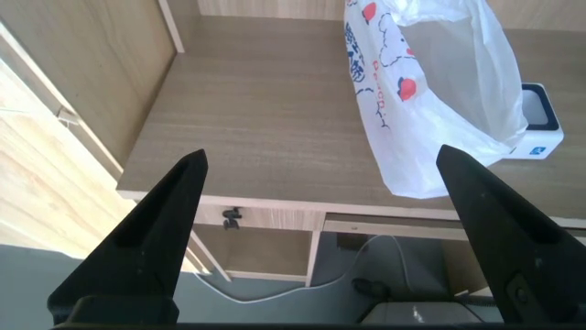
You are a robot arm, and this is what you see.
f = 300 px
I want to know how far the spot at 48,286 is from the spot at 27,195. I need it in centimeters.
65

Measured from the camera, is the spot at 276,291 farther than the spot at 27,195?
Yes.

closer to camera: the spot at 88,129 or the spot at 48,286?
spot at 88,129

Compare the spot at 233,68 with the spot at 256,209: which one is closer to the camera?
spot at 256,209

